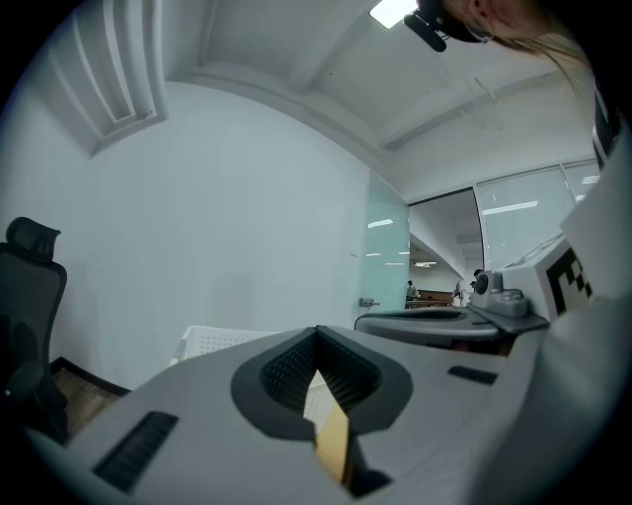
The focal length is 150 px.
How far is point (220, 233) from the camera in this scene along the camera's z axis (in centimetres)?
81.3

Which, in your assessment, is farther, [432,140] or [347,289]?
[432,140]

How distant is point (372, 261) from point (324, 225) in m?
0.678

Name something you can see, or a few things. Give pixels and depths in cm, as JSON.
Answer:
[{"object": "basket", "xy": [212, 342], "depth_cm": 35.1}]

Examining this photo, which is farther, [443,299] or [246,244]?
[443,299]

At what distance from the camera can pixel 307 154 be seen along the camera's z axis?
1.192 metres

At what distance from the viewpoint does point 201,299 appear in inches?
28.58

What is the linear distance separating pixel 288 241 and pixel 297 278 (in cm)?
28.0

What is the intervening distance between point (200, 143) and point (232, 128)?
27.3 cm

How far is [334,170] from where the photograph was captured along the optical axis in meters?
1.349

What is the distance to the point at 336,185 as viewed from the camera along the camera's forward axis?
4.399 feet

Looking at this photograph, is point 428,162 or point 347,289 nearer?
point 347,289

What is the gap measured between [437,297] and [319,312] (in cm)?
587.8

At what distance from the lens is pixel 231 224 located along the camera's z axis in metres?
0.851

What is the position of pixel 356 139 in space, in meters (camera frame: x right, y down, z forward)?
(0.633, -1.745, 1.911)

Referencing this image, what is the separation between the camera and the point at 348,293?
4.340ft

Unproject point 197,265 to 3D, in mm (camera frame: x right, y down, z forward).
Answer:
(-681, 73, 732)

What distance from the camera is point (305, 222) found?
114.0 centimetres
